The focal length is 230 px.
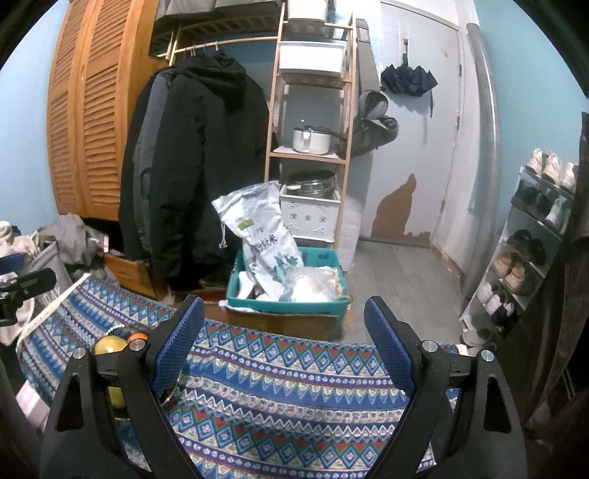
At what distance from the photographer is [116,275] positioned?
0.934m

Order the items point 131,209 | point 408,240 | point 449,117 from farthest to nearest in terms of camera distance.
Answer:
point 408,240 → point 449,117 → point 131,209

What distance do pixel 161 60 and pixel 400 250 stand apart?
1.930 metres

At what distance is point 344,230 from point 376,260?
1.486 ft

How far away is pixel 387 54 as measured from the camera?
1.055 m

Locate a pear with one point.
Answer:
(107, 345)

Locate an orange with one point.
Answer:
(139, 336)

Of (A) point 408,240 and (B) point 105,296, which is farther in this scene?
(A) point 408,240

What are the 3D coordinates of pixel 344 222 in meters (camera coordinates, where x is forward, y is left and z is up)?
(1.185, -0.320, 0.083)

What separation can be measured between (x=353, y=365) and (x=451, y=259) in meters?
1.554

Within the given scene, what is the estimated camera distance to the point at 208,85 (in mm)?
591

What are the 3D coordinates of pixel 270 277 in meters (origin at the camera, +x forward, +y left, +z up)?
(0.685, 0.045, -0.118)

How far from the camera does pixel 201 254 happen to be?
2.503 feet

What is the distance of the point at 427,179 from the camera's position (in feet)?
4.723

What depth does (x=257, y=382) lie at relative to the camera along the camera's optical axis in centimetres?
37.1

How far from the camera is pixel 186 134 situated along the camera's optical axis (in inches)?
22.85

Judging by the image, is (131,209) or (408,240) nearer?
(131,209)

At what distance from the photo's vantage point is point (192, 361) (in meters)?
0.399

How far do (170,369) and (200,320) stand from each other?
1.37 inches
